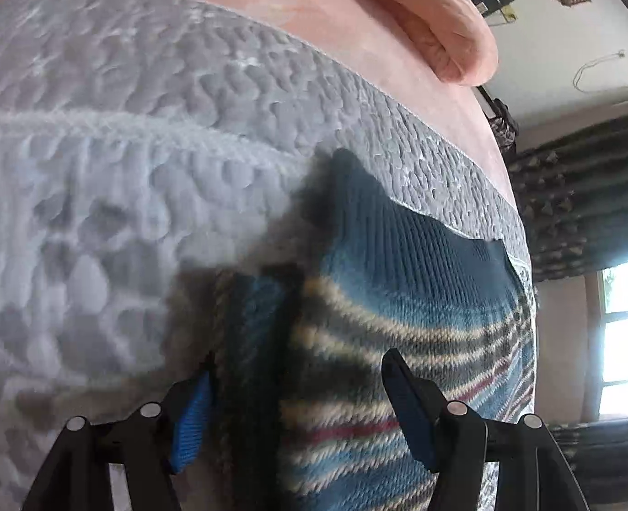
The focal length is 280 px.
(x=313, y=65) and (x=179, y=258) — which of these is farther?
(x=313, y=65)

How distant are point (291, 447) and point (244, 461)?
0.82 inches

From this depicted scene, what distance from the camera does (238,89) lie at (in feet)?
0.451

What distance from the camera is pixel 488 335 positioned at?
0.220m

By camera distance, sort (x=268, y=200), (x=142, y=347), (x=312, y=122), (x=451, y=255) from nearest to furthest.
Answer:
(x=142, y=347), (x=268, y=200), (x=312, y=122), (x=451, y=255)

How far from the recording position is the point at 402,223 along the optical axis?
0.174 metres

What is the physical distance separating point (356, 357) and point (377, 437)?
4.4cm

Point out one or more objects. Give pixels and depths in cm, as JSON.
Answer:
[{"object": "striped knit garment", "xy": [395, 316], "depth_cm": 14.1}]

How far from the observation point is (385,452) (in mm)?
111

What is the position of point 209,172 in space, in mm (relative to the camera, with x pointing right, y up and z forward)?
(-46, 38, 115)

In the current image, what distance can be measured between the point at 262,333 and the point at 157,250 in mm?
51

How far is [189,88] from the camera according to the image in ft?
0.385

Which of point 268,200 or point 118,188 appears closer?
point 118,188

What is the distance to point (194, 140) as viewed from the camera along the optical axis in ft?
0.374

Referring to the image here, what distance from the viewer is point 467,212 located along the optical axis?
30.7 cm

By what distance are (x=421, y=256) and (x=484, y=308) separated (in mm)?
115

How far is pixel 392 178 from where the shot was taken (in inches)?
8.24

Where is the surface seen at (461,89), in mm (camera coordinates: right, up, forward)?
(418, 479, 612)
